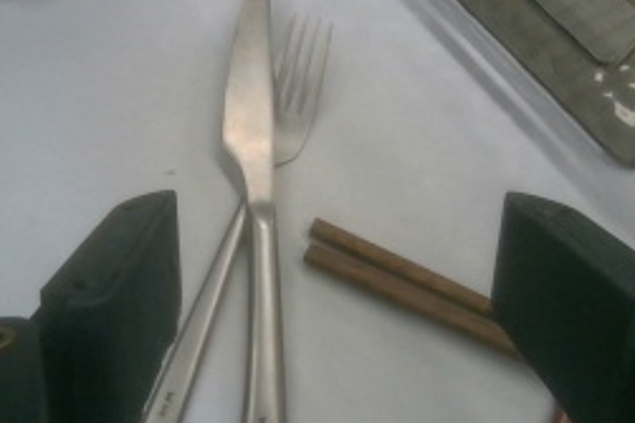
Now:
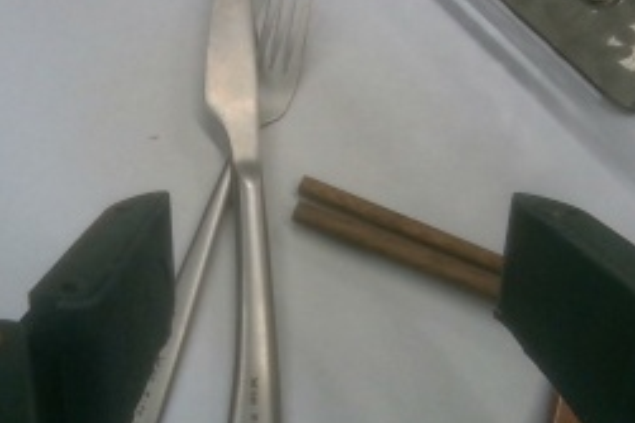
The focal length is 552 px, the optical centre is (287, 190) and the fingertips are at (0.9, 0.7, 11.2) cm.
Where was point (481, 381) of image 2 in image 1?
out of view
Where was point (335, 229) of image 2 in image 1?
[344, 272]
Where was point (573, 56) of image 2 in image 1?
[576, 111]
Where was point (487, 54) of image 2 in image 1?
[494, 104]
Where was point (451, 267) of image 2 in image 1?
[456, 314]
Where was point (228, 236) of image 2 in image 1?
[241, 275]
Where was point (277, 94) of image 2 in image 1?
[291, 136]
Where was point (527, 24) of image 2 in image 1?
[534, 76]
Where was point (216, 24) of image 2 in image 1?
[235, 64]
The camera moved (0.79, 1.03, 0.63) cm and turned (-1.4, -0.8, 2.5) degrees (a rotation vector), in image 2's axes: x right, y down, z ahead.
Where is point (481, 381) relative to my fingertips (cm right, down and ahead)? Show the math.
Same point in image 1: out of view, so can't triangulate
Estimated depth: about 17.9 cm
Right of the camera = (x - centre x) * depth / focal length = (481 - 287) * 17.9 / 552 = 6.3 cm
Down from the camera = (y - centre y) * depth / focal length = (381 - 190) * 17.9 / 552 = 6.2 cm
From the fingertips = (right, down, depth) - fingertips = (6.3, 6.2, 17.9) - (0.9, 0.7, 11.2) = (5.4, 5.5, 6.7) cm
Is that point where the fingertips would close? no
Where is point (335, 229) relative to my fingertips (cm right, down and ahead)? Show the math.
Same point in image 1: (344, 272)
Lens distortion: small
Without the rotation = (344, 272) rotated by (1.4, 0.8, -2.5) degrees = (355, 256)
Disparity in y = 256 - 229 = 27 px
Pixels from centre = 256 - 190 = 66 px
Depth = (focal length * move down - pixels from centre * move ahead) / disparity = (552 * 1.03 - 66 * 0.63) / 27 = (568.56 - 41.58) / 27 = 526.98 / 27 = 19.5 cm
Right of the camera = (x - centre x) * depth / focal length = (335 - 287) * 19.5 / 552 = 1.7 cm
Down from the camera = (y - centre y) * depth / focal length = (229 - 190) * 19.5 / 552 = 1.4 cm
From the fingertips = (right, down, depth) - fingertips = (1.7, 1.4, 19.5) - (0.9, 0.7, 11.2) = (0.8, 0.7, 8.3) cm
Is that point where the fingertips would close? no
